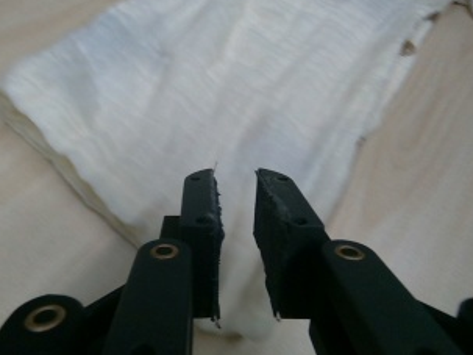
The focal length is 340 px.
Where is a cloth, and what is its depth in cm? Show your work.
Location: (241, 78)
Edge pixels: (94, 22), (350, 166)
Size in pixels = √((350 − 94)² + (166 − 22)²) = 294 px
Physical size ≈ 15.1 cm
Depth = focal length × physical size / size in pixels = 340 × 15.1 / 294 = 17.5 cm
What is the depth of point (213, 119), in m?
0.17
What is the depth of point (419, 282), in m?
0.14
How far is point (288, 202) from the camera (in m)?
0.09
